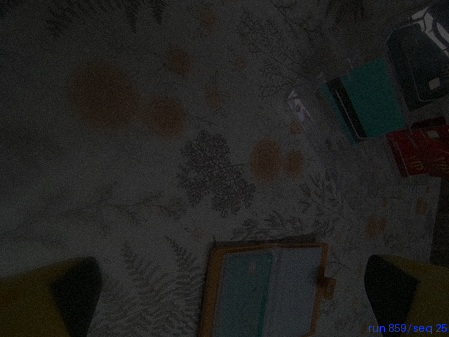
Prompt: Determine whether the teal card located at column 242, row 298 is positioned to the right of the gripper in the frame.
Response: yes

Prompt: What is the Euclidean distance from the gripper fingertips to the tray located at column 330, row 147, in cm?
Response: about 26.1 cm

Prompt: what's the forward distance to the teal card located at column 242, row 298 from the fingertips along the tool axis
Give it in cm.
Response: about 9.3 cm

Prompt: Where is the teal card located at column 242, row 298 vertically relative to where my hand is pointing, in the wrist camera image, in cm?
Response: 13.2 cm down

